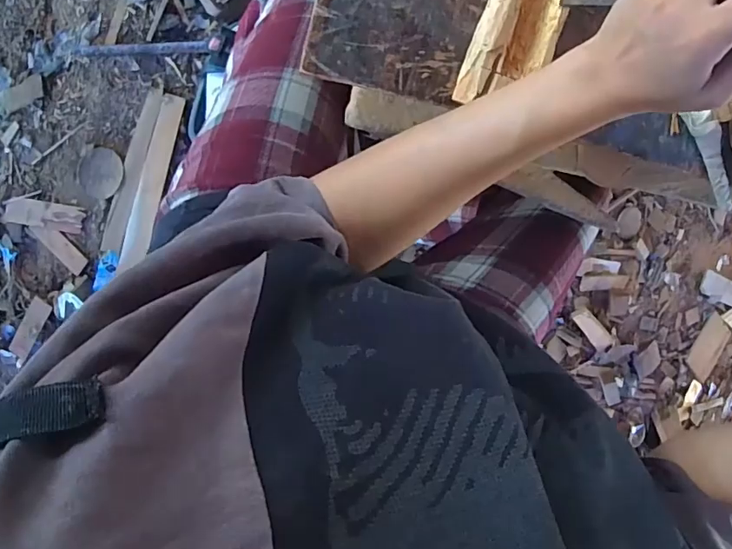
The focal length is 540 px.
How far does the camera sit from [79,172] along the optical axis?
91.1 centimetres

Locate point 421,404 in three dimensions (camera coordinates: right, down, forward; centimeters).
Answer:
(2.1, 5.3, 21.1)

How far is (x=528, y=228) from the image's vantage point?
1.965 ft

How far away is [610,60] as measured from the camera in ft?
0.829

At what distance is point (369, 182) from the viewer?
30.9cm

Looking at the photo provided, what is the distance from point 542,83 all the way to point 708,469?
306 millimetres

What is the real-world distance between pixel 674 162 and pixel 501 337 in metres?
0.238

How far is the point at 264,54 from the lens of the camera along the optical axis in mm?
502

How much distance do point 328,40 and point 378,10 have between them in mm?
39

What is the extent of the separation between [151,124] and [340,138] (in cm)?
59.6

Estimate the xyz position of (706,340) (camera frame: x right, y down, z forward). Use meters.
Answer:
(1.054, 0.243, 1.426)

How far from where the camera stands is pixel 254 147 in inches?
18.56

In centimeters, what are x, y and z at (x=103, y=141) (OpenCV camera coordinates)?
(-51.5, -23.6, 92.2)

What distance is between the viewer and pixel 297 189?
0.318m

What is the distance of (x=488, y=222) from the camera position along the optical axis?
24.21 inches

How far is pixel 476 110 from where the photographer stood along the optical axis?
299mm
